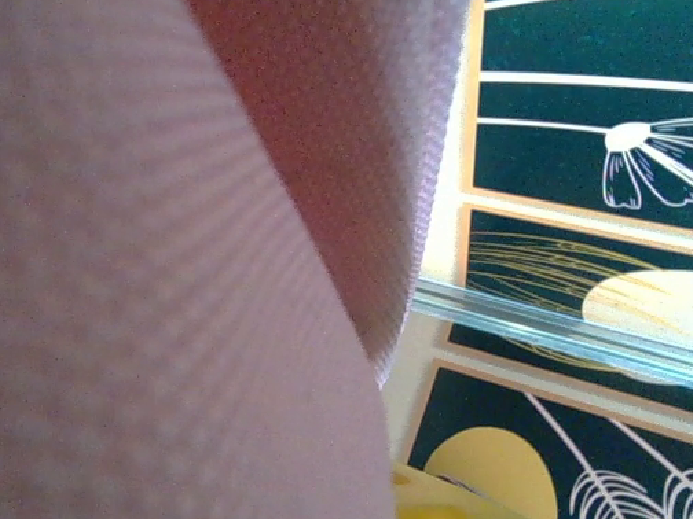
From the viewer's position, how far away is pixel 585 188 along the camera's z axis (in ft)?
1.920

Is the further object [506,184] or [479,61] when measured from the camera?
[506,184]

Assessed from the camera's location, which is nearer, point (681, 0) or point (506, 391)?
point (681, 0)

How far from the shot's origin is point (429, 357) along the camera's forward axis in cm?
85.6

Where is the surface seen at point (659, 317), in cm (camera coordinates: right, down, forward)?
(41.4, 7.8, 74.0)

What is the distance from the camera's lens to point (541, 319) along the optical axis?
83.7 centimetres

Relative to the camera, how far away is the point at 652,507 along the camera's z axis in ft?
2.352

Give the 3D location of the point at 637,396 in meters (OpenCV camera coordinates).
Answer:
(0.414, 0.196, 0.790)

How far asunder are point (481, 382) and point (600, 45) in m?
0.522

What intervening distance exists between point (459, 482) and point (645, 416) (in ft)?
0.905

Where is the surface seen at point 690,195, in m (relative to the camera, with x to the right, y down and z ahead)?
(0.332, -0.061, 0.543)

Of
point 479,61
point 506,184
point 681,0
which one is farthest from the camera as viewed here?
point 506,184

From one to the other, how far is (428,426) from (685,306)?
0.370 m

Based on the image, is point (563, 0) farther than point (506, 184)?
No

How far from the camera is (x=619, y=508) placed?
721 millimetres

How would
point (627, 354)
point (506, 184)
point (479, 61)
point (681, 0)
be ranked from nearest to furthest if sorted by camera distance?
point (681, 0)
point (479, 61)
point (506, 184)
point (627, 354)

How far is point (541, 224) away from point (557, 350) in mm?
264

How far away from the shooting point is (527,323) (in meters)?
0.841

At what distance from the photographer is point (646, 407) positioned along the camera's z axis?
781 mm

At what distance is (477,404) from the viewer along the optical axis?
2.661 feet

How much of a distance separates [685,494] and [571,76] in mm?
579

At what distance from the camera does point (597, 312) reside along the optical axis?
785 millimetres

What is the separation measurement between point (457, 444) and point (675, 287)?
0.350 meters
